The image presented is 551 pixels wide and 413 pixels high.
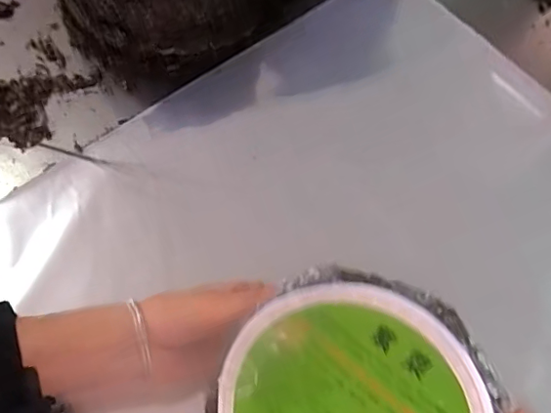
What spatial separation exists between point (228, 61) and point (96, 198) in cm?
20.0

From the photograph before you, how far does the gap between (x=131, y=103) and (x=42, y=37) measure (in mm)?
138

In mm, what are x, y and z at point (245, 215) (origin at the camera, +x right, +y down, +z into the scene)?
(-33, 10, 544)

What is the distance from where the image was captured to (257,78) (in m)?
0.59

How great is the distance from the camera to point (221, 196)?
542 millimetres

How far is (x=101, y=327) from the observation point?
0.36m

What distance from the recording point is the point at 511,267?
0.57 metres

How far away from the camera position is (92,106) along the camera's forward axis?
1.804 ft

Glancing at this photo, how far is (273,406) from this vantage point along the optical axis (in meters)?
0.32

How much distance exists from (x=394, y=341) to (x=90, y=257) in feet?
1.01

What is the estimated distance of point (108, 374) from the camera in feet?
1.21

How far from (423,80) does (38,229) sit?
0.41 m

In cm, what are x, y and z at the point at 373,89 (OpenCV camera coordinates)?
(9.3, -11.7, 61.2)

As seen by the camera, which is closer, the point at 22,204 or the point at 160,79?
the point at 22,204

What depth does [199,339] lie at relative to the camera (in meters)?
0.38

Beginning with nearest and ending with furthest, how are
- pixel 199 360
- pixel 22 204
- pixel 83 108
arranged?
pixel 199 360 → pixel 22 204 → pixel 83 108

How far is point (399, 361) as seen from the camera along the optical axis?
11.74 inches

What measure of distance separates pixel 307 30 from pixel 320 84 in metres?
0.06

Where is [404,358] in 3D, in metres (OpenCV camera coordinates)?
(0.064, 0.080, 0.297)

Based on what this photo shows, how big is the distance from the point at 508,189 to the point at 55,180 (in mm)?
430

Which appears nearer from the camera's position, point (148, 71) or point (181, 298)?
point (181, 298)

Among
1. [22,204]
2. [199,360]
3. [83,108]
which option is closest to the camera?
[199,360]

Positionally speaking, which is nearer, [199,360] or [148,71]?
[199,360]
